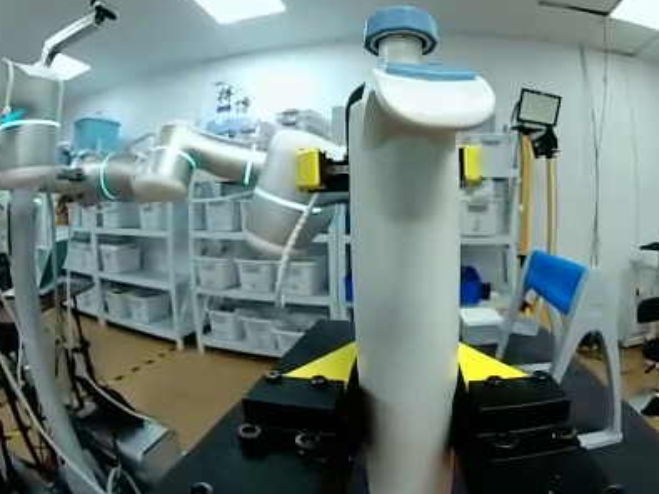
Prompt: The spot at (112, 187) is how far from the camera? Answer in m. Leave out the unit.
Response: 0.81

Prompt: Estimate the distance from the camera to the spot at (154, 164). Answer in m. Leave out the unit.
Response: 0.74

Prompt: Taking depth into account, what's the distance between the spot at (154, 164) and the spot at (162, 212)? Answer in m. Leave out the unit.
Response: 2.18

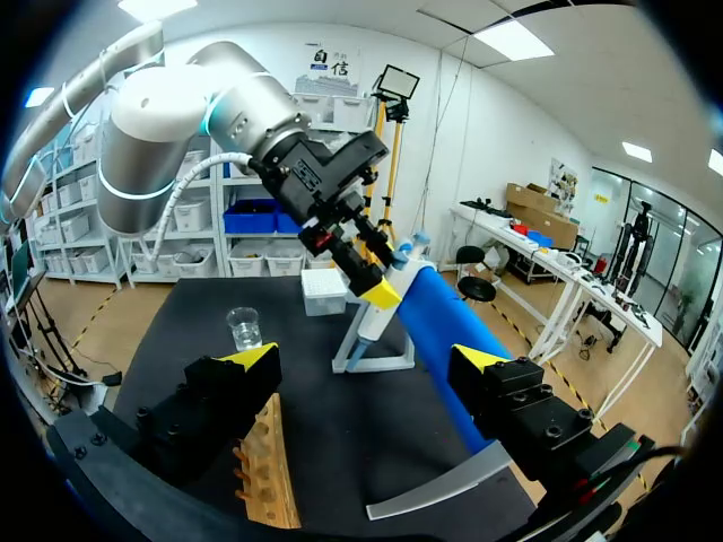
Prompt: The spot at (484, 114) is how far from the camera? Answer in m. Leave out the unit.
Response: 2.25

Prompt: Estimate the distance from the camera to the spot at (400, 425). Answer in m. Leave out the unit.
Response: 0.33

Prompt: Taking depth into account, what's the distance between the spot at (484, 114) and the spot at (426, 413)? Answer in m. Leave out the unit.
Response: 3.14

